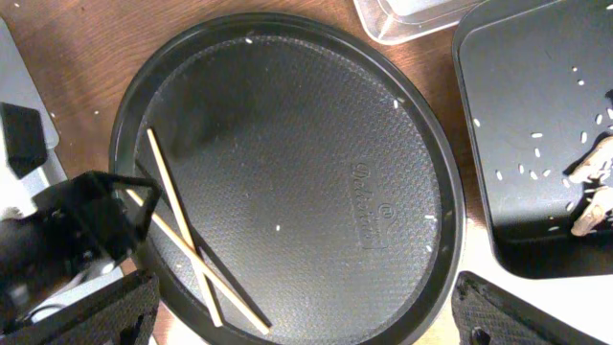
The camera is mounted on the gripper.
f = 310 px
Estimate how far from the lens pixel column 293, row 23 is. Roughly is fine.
Depth: 25 centimeters.

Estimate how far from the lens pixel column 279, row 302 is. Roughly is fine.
Depth: 33 centimeters.

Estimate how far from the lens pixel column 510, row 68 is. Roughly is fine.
Depth: 22 centimeters.

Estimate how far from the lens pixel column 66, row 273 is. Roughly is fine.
Depth: 20 centimeters.

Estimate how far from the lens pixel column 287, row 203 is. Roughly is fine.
Depth: 30 centimeters.

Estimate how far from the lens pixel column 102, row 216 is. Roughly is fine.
Depth: 21 centimeters.

